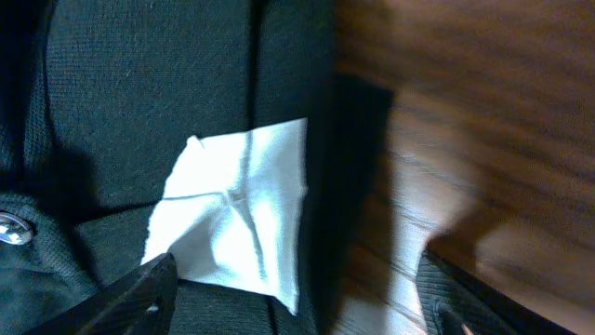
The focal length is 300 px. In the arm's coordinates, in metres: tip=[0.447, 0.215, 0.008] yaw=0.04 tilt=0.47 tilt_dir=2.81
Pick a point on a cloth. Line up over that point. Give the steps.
Cloth: pixel (224, 221)
Spot straight below the gripper: (294, 276)
Gap right in the picture ≈ -0.018 m
Gap up in the picture ≈ 0.020 m
Picture right, in the arm's axes = (cos(yaw), sin(yaw)) = (cos(0.04), sin(0.04)) = (0.999, 0.040)
Picture up, in the arm's axes = (-sin(yaw), cos(yaw)) = (-0.040, 0.999)
Move = gap right · picture right + gap up · picture up = -0.018 · (0.999, 0.040) + 0.020 · (-0.040, 0.999) = (-0.019, 0.019) m
Goal = tip + move = (0.447, 0.215) + (-0.019, 0.019) = (0.428, 0.234) m
Distance to move = √((-0.019)² + 0.019²) = 0.027 m
Lined up to begin with (within 0.02 m)? 0.027 ≥ 0.02, so no
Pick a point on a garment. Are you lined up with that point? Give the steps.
Garment: pixel (135, 74)
Spot straight below the gripper: (294, 276)
Gap right in the picture ≈ -0.042 m
Gap up in the picture ≈ 0.061 m
Picture right, in the arm's axes = (cos(yaw), sin(yaw)) = (cos(0.04), sin(0.04)) = (0.999, 0.040)
Picture up, in the arm's axes = (-sin(yaw), cos(yaw)) = (-0.040, 0.999)
Move = gap right · picture right + gap up · picture up = -0.042 · (0.999, 0.040) + 0.061 · (-0.040, 0.999) = (-0.044, 0.059) m
Goal = tip + move = (0.447, 0.215) + (-0.044, 0.059) = (0.403, 0.274) m
Distance to move = √((-0.044)² + 0.059²) = 0.074 m
Lined up (within 0.02 m)? 0.074 ≥ 0.02, so no
